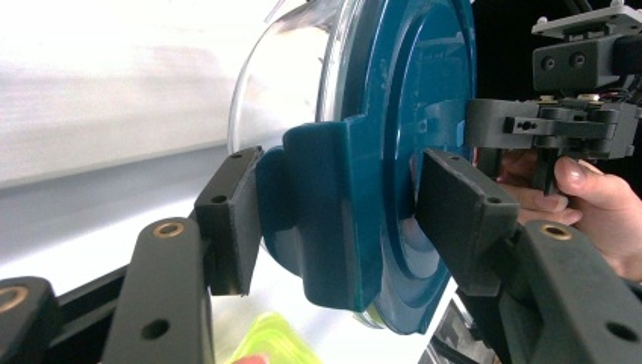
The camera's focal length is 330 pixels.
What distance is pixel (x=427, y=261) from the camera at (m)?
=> approx. 0.157m
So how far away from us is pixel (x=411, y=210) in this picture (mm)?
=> approx. 125mm
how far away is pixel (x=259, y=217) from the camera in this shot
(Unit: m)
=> approx. 0.103m
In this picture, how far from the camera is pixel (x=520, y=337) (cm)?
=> approx. 6.9cm
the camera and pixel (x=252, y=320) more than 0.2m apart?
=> yes
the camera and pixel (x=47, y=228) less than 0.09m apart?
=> no
